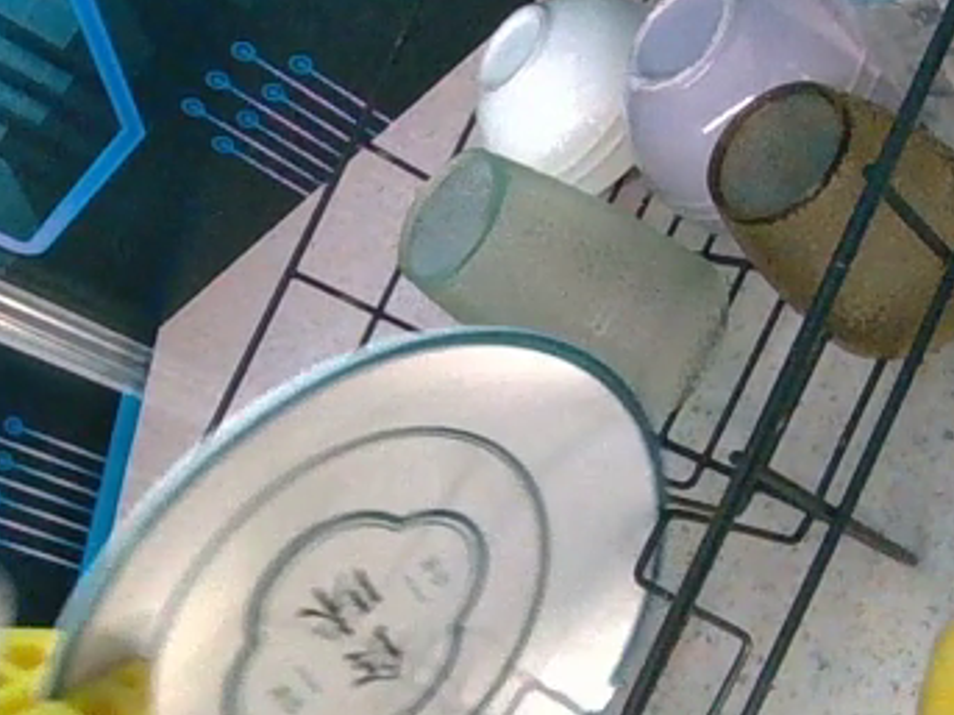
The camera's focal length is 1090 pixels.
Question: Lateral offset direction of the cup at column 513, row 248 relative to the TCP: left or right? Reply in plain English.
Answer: The cup at column 513, row 248? right.

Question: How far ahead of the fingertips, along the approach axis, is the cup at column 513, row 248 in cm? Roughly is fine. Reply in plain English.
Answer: Close to 28 cm.

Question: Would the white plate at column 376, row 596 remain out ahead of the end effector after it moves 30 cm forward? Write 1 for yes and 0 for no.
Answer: 0

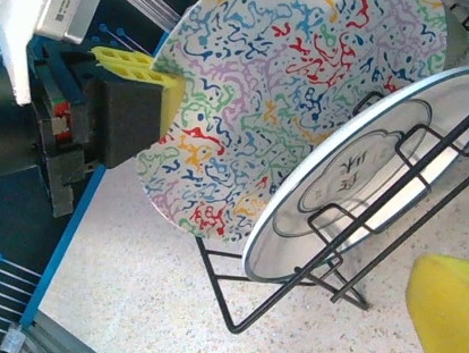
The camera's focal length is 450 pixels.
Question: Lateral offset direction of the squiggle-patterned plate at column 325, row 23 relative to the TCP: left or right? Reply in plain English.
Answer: The squiggle-patterned plate at column 325, row 23? right.

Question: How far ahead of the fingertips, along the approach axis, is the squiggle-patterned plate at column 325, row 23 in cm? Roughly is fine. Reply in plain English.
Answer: Close to 21 cm.

